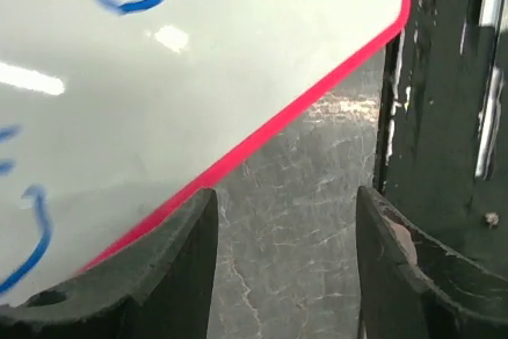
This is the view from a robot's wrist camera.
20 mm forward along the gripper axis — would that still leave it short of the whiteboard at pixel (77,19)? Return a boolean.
True
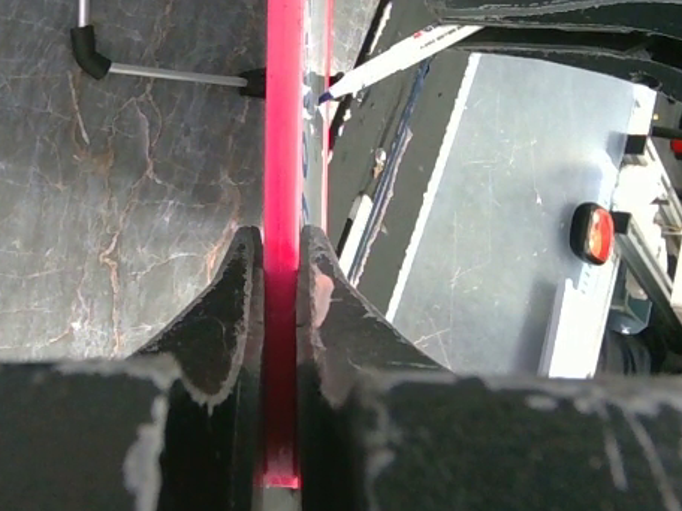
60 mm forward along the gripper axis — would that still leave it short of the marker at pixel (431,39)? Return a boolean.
True
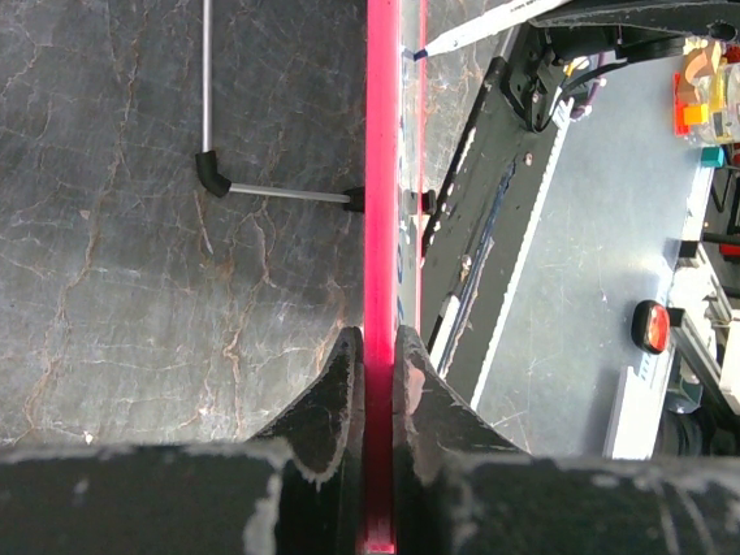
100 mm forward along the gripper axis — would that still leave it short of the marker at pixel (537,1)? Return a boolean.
True
